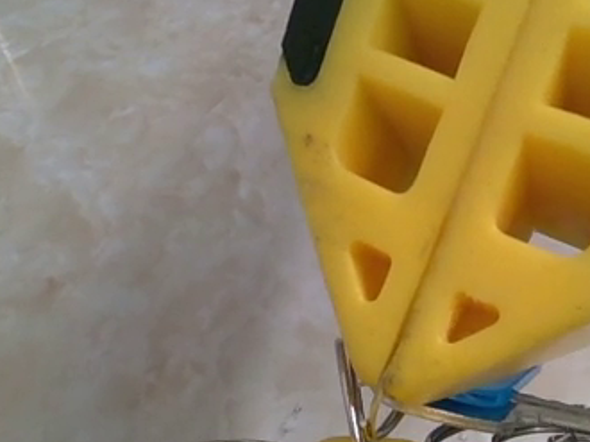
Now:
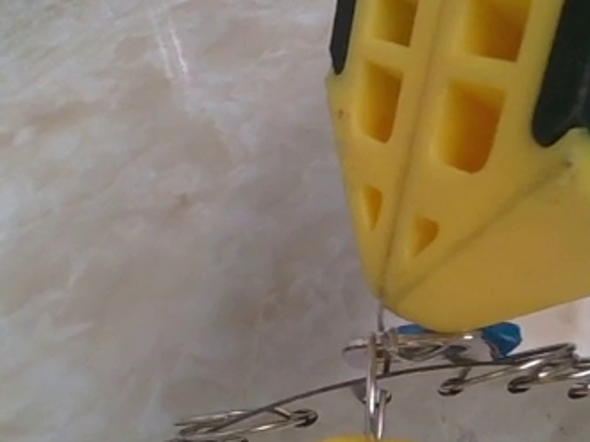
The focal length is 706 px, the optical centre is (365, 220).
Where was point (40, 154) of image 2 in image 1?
out of view
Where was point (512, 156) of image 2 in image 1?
moved
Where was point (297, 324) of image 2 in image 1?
[178, 401]
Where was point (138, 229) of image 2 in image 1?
[9, 320]
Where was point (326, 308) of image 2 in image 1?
[203, 381]
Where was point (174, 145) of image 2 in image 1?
[33, 224]
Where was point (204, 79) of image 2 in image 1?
[55, 146]
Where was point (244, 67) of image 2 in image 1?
[94, 129]
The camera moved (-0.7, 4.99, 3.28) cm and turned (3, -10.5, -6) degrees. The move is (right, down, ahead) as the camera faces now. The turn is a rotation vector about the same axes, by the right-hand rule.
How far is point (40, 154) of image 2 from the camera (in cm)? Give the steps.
In image 1: out of view, so can't triangulate
Estimated depth ~ 40.1 cm
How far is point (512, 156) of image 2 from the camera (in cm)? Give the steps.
In image 1: it moved, so can't triangulate
Estimated depth ~ 7.6 cm
